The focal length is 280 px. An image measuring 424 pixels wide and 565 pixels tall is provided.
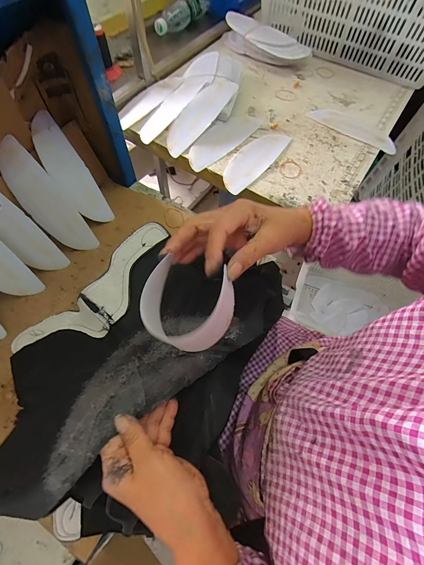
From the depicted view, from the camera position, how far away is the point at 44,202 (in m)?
0.49

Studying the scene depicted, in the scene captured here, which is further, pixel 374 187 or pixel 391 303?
pixel 374 187

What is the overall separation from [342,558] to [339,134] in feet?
2.29

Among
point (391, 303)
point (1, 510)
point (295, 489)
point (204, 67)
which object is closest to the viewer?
point (295, 489)

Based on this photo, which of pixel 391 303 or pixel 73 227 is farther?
pixel 391 303

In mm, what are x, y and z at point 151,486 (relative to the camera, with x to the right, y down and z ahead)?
(-50, 171, 231)

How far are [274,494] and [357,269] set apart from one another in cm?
28.6

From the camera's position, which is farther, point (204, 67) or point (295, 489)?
point (204, 67)

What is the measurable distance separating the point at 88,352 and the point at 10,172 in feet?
1.12

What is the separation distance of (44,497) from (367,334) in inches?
14.00

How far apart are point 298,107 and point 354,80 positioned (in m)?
0.19

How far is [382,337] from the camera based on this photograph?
0.869 feet

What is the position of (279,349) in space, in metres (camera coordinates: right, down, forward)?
(0.127, 0.126, 0.523)

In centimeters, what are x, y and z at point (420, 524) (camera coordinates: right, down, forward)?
(11.5, 13.5, 15.4)

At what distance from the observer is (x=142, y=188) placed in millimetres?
630

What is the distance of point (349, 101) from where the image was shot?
669 millimetres

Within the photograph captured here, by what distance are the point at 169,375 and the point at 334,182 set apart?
0.48 metres

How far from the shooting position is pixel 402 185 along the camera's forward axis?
102.0 centimetres

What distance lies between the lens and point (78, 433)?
0.28 m

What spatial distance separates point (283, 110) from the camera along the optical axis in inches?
25.55

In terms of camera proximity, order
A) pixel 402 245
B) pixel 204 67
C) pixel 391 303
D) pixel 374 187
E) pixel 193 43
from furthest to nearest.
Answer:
pixel 374 187 → pixel 391 303 → pixel 193 43 → pixel 204 67 → pixel 402 245

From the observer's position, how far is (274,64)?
69.1 centimetres

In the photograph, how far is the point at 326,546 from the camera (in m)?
0.19
